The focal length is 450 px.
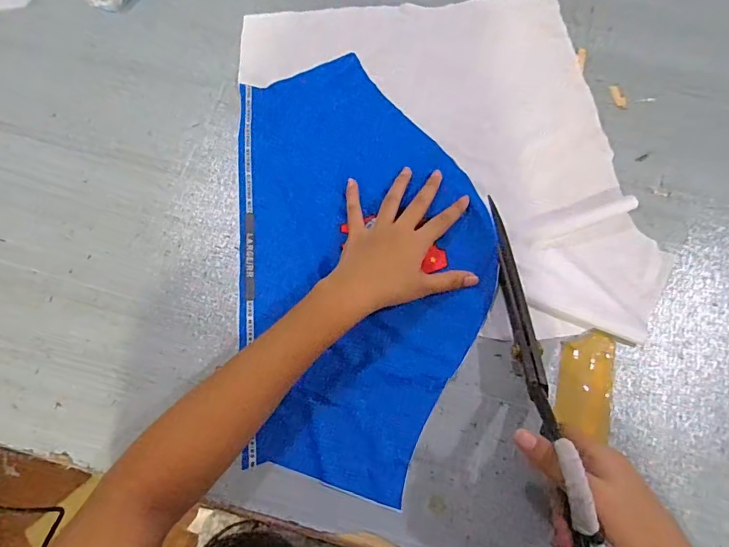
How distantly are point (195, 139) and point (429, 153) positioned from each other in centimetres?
24.0

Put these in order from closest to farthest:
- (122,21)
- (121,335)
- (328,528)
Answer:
(328,528) → (121,335) → (122,21)

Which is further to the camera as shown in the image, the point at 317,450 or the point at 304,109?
the point at 304,109

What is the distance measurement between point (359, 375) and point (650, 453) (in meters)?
0.26

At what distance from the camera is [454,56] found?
0.50 m

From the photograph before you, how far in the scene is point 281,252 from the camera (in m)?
0.43

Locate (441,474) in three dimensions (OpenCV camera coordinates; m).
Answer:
(0.063, 0.165, 0.372)

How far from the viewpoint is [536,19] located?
20.51 inches

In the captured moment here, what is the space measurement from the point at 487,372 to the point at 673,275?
216 millimetres

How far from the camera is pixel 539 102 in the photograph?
48.3 centimetres

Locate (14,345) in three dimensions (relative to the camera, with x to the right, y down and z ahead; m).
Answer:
(-0.308, 0.064, 0.398)

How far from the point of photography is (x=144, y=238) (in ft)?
1.41

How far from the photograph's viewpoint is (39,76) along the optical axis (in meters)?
0.48

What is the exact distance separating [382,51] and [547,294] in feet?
1.04

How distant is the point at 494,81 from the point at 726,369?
356mm

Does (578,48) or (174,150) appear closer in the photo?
(174,150)

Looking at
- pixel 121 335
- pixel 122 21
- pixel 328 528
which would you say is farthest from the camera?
pixel 122 21

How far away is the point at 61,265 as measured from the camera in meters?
0.42

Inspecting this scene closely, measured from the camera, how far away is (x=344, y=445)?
38.0 centimetres

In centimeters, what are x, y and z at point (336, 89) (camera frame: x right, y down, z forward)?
(-3.0, -19.9, 49.0)

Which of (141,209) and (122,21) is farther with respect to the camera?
(122,21)

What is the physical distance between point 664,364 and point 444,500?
0.768ft

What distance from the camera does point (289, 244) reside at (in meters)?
0.43
